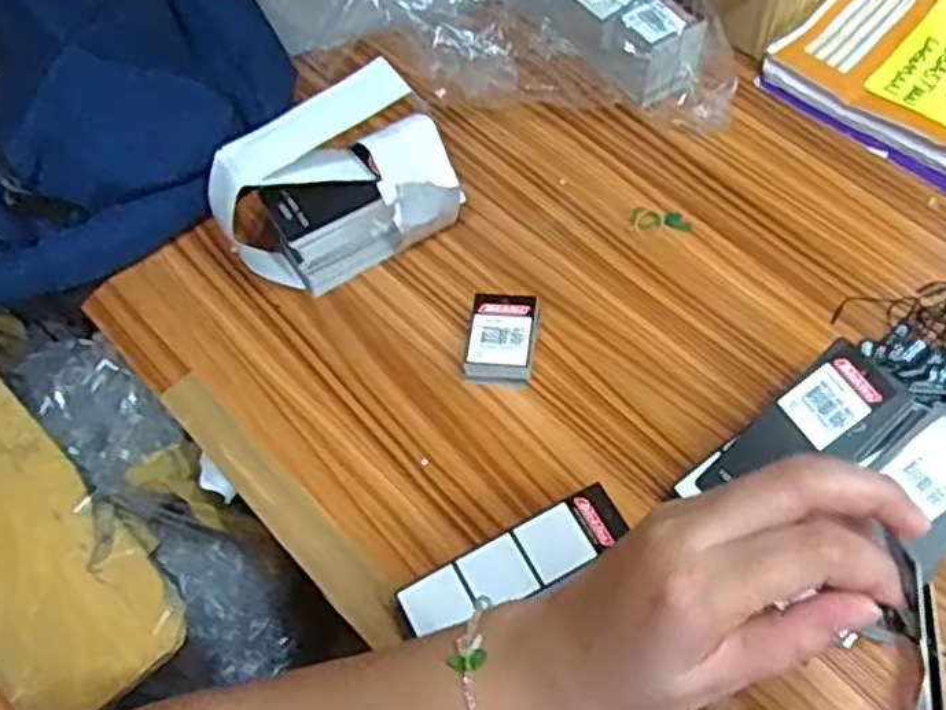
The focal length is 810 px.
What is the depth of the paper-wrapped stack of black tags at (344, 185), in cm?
48.9
